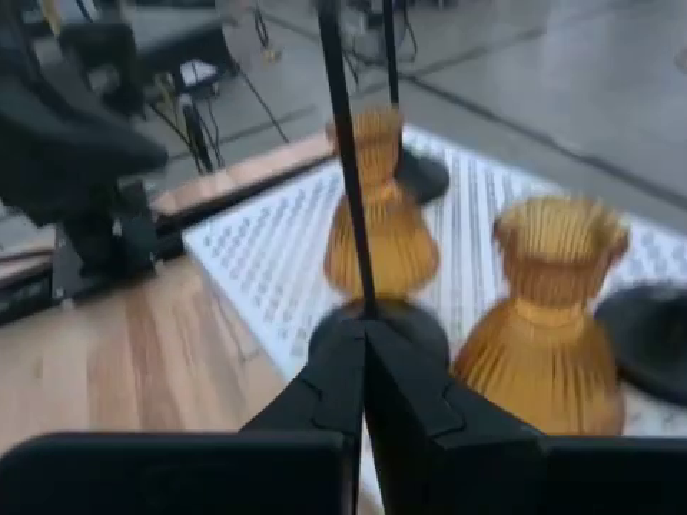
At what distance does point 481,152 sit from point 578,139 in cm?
46.0

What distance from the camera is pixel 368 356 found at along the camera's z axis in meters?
0.09

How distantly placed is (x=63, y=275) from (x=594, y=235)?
1.779 ft

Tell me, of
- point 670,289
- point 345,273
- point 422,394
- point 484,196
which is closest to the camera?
point 422,394

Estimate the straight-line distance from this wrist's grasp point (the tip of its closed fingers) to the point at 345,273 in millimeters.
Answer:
151

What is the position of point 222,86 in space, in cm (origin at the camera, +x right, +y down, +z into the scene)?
(-96.0, -135.3, 362.6)

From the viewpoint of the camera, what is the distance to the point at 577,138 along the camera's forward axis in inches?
91.44

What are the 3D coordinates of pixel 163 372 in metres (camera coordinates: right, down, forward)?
(-0.166, 0.106, 0.418)

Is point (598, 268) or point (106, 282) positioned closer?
point (598, 268)

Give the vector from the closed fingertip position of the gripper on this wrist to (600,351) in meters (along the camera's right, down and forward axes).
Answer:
(0.089, 0.015, 0.065)

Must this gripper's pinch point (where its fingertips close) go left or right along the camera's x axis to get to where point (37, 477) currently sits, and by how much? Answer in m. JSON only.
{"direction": "left", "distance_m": 0.027}

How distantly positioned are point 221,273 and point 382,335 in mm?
222

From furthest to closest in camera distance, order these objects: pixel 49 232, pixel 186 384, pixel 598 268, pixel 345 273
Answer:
pixel 49 232 → pixel 186 384 → pixel 345 273 → pixel 598 268

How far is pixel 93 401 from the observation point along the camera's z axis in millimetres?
405

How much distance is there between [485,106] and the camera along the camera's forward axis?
2.74 m

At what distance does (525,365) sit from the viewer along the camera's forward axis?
0.564ft

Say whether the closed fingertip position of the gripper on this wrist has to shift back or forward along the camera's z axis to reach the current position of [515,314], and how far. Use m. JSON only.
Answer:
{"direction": "forward", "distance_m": 0.060}

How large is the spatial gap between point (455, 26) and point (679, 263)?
13.897ft

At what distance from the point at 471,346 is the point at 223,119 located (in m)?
3.21

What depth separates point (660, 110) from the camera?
2.40 m

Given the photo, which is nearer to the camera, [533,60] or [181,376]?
[181,376]

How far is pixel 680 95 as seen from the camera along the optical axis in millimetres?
2495

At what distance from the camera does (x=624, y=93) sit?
2593 millimetres

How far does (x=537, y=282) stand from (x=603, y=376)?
56 mm

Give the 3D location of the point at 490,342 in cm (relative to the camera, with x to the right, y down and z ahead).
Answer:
(5.5, 3.2, 17.6)

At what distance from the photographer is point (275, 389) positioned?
15.28 inches

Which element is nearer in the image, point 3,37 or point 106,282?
point 3,37
